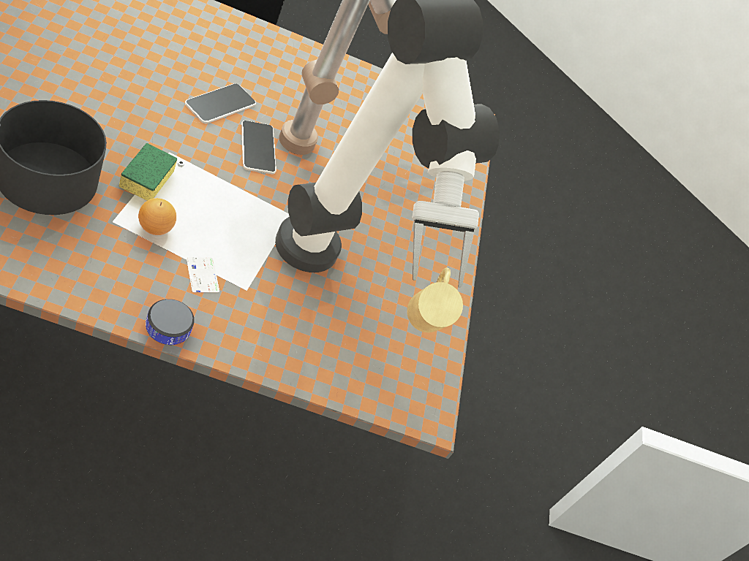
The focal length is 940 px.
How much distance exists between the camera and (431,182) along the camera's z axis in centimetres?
226.1

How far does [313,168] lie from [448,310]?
0.726 meters

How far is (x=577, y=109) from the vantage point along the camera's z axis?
426.8 centimetres

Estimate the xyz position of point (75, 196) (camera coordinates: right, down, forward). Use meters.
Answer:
(-0.574, -0.161, 1.807)

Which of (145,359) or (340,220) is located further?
(145,359)

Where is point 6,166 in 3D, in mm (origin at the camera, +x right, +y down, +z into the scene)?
(-680, -211, 1742)

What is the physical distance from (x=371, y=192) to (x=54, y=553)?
3.826ft

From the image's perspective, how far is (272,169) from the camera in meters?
2.092

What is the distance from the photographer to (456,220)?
5.275 ft

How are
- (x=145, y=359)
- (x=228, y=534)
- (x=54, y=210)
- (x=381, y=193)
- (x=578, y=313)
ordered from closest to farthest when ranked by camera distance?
(x=54, y=210)
(x=381, y=193)
(x=228, y=534)
(x=145, y=359)
(x=578, y=313)

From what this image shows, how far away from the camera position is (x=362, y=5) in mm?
1877

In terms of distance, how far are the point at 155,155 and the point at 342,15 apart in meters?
0.481

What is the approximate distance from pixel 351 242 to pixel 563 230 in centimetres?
184.2

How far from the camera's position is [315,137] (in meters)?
2.164

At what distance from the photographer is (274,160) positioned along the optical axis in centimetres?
211.1

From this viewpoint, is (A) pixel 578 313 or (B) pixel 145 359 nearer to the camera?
(B) pixel 145 359

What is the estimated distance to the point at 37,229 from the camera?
1786mm
